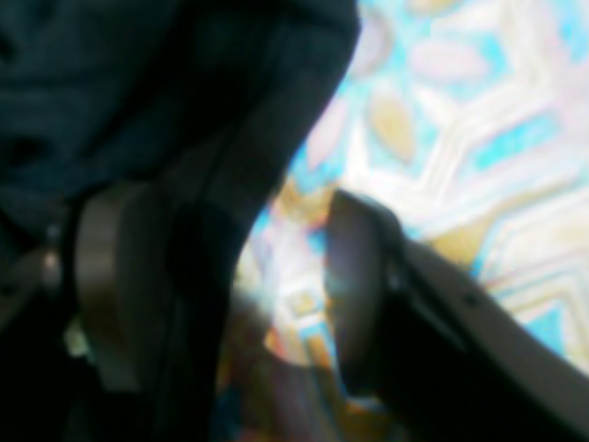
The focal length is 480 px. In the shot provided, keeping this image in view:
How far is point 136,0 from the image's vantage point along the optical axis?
10.7 centimetres

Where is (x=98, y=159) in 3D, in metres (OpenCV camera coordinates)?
(-0.051, -0.016, 0.120)

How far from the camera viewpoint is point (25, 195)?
12.6 centimetres

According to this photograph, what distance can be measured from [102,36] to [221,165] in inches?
1.62

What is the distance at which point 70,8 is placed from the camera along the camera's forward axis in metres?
0.110

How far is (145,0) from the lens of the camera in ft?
0.350

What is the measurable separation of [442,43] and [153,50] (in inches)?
2.53

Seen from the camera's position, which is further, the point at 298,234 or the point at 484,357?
the point at 298,234

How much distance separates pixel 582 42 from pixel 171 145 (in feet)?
0.294

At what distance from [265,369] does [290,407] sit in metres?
0.012

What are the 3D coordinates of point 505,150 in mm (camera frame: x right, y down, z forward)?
(45, -15, 113)

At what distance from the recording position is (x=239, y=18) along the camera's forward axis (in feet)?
0.352

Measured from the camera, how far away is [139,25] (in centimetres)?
10.9

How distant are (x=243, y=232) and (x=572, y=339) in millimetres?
77

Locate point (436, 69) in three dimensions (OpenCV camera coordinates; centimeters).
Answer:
(3.0, -3.3, 11.4)

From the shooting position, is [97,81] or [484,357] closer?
[484,357]

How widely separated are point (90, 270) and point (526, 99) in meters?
0.096

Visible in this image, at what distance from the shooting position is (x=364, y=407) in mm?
124

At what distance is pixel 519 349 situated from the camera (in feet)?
0.225

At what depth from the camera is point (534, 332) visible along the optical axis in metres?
0.113

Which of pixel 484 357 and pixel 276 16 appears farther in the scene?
pixel 276 16
